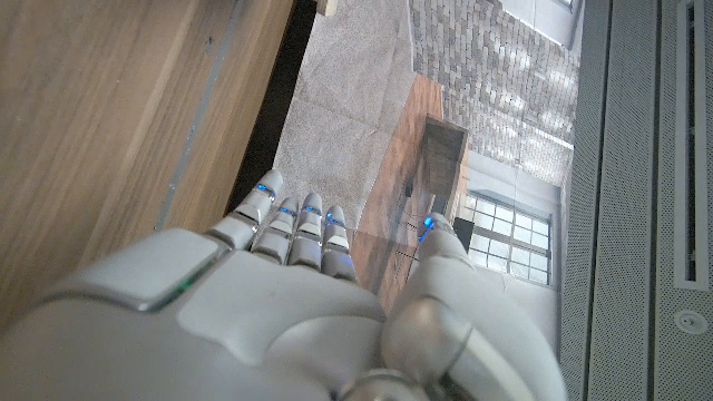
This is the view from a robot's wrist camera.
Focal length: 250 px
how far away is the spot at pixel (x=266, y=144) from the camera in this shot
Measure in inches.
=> Somewhere near 20.7 inches.
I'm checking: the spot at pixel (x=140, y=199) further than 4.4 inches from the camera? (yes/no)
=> yes
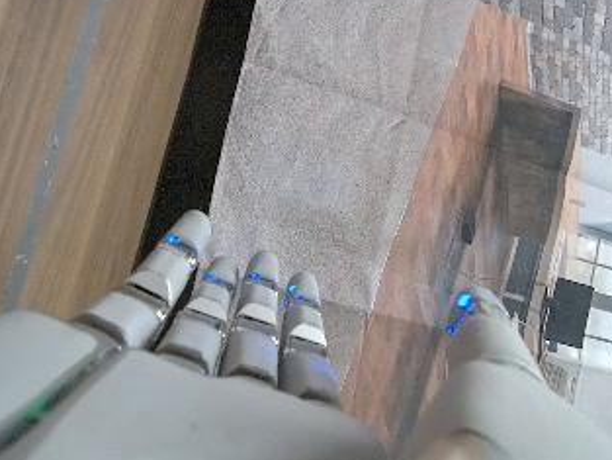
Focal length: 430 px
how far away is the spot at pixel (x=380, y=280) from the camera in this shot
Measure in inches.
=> Somewhere near 19.5 inches.
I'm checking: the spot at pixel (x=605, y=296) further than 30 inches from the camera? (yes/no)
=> no
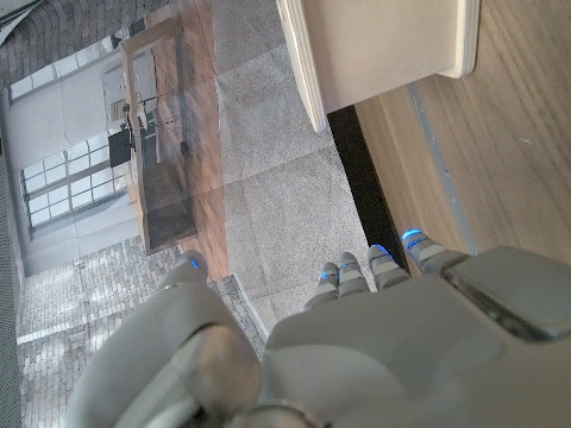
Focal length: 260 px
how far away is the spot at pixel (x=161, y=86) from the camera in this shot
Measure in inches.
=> Somewhere near 24.4 inches.
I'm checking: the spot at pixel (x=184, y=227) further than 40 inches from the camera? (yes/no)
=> no
